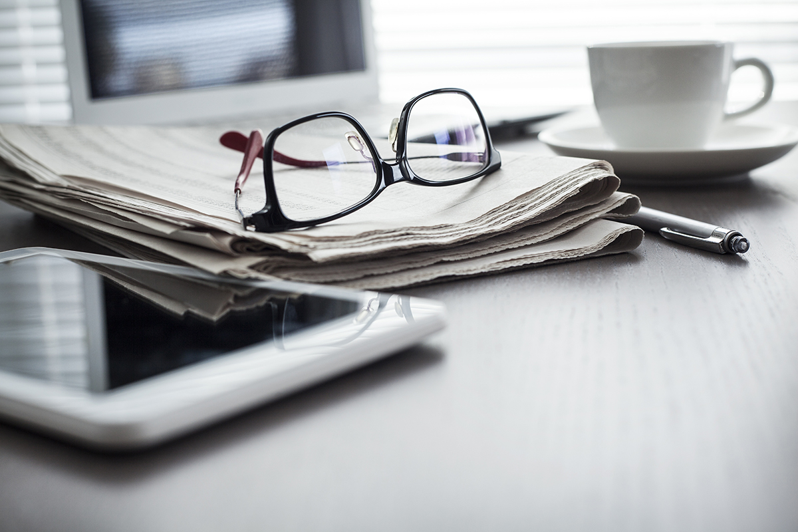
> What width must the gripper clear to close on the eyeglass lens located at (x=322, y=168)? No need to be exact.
around 51 mm
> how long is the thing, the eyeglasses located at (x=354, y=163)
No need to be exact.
around 138 mm
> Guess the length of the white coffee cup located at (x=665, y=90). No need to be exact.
around 112 mm
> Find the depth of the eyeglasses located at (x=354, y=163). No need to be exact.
around 559 mm
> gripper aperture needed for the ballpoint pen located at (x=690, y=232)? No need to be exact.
around 12 mm
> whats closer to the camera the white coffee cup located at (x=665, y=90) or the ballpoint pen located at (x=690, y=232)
the ballpoint pen
